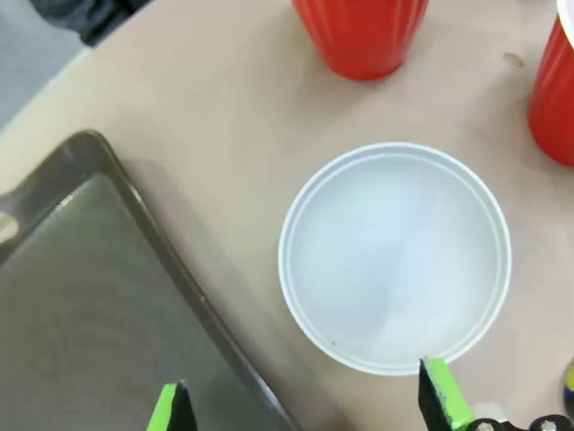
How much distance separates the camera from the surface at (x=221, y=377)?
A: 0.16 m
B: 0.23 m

B

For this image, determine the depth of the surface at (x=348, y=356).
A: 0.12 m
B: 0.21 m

B

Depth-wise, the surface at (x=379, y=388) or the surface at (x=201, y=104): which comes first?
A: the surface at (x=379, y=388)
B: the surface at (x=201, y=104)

A

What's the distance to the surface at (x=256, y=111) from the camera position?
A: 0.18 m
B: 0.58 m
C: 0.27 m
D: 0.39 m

C

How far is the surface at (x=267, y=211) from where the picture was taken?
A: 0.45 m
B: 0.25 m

B

